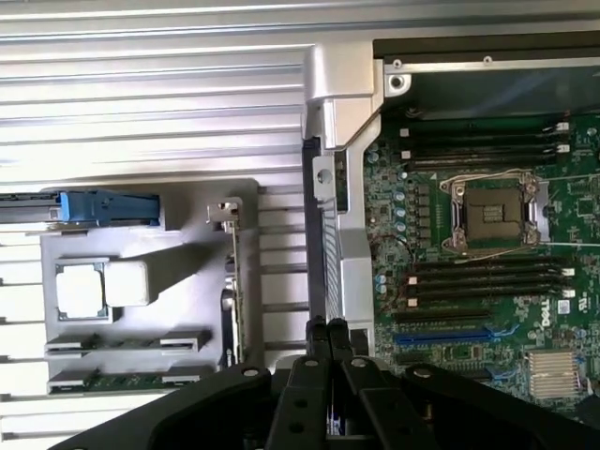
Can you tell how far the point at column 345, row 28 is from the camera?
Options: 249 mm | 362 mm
362 mm
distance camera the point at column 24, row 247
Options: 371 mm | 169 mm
371 mm
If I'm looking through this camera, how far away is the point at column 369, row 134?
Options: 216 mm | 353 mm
216 mm
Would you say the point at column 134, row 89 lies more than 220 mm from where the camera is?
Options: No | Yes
Yes
